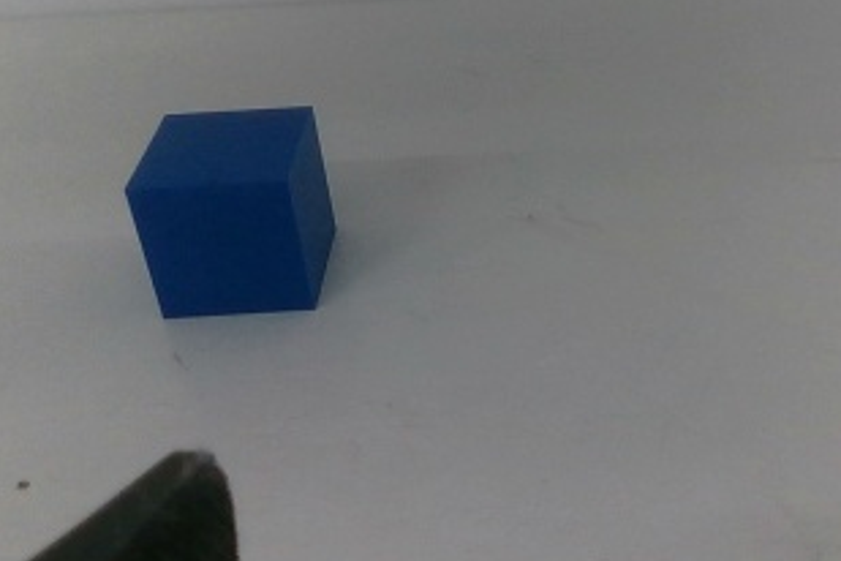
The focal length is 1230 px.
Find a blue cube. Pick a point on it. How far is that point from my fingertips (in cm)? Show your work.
Where the fingertips would meet: pixel (613, 532), depth: about 11.9 cm
Blue cube: pixel (227, 189), depth: about 38.2 cm
Forward = object depth - fingertip depth = 38.2 - 11.9 = 26.3 cm
Right of the fingertips: about -10.5 cm
Down from the fingertips: about -3.6 cm
Straight-line distance = sqrt(forward^2 + right^2 + down^2) = sqrt(26.3^2 + (-10.5)^2 + (-3.6)^2) = 28.5 cm
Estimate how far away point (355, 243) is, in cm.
44.2
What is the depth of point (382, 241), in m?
0.44
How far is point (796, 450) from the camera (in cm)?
34.2
